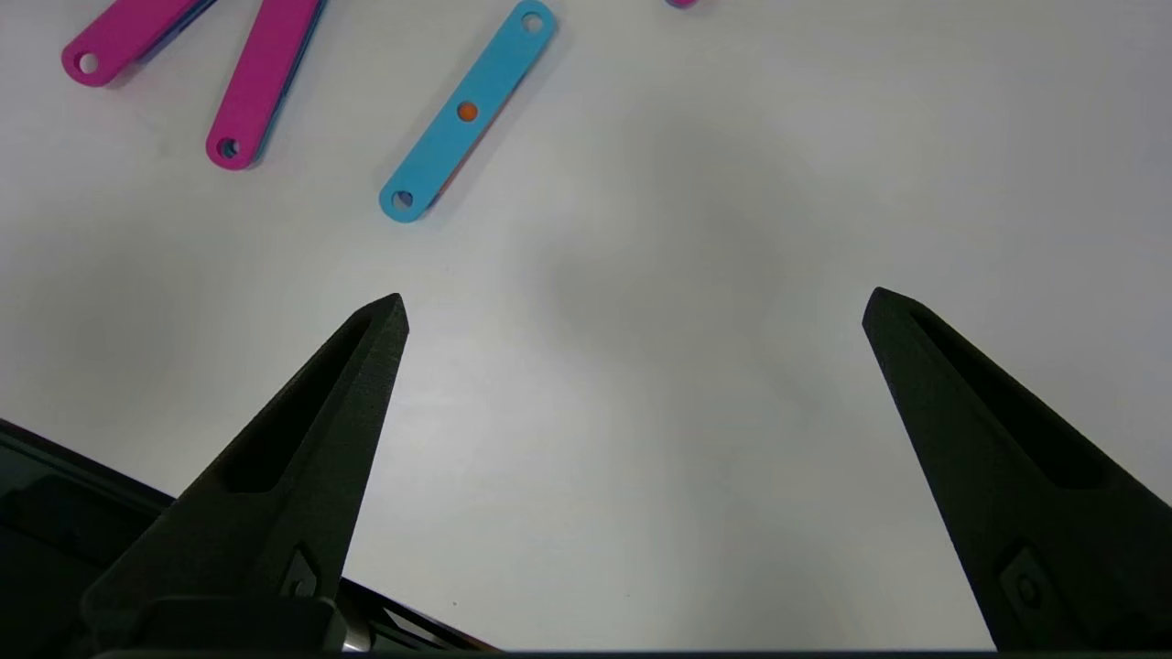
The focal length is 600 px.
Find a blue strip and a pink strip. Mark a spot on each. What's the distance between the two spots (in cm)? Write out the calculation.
Blue strip: at (515, 48), depth ≈ 27.0 cm
Pink strip: at (250, 126), depth ≈ 26.2 cm
Offset in the image plane ≈ 12.2 cm
Depth offset = 27.0 - 26.2 = 0.8 cm
Distance = sqrt(offset in the image plane^2 + depth offset^2) = sqrt(12.2^2 + 0.8^2) = 12.2 cm
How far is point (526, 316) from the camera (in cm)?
29.0
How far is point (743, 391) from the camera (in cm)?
30.2
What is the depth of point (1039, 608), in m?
0.08
